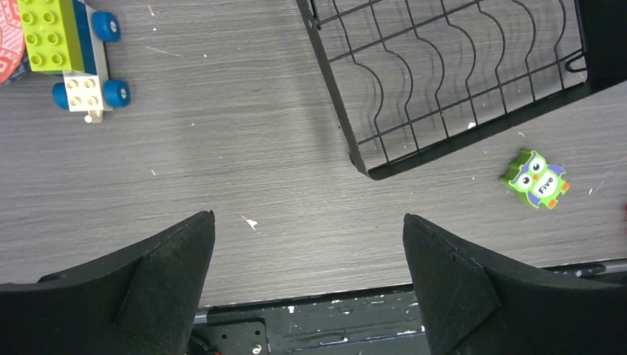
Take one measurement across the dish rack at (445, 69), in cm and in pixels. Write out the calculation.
Actual size ≈ 29.1 cm
Edge pixels: (328, 89), (602, 89)
Size in the image = 602 − 328 = 274 px
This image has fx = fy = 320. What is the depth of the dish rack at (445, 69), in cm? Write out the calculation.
Distance from the camera = focal length × actual size ÷ size in the image = 320 × 29.1 ÷ 274 = 34.0 cm
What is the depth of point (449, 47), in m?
0.346
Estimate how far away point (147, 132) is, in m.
0.342
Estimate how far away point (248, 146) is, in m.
0.354
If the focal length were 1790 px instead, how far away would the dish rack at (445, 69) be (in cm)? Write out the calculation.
Distance from the camera = focal length × actual size ÷ size in the image = 1790 × 29.1 ÷ 274 = 190.1 cm
